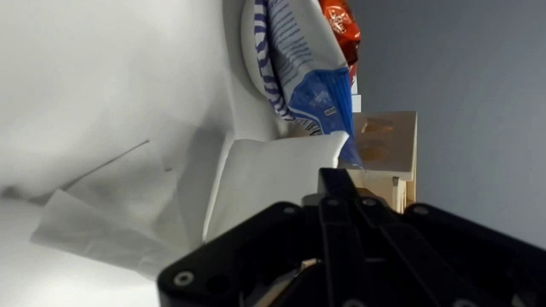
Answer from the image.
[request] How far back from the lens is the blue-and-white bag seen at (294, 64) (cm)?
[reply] 22.7
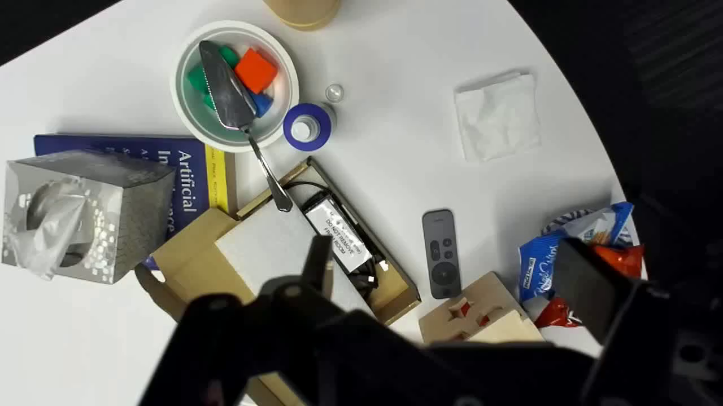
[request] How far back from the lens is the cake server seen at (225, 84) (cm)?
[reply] 51.5
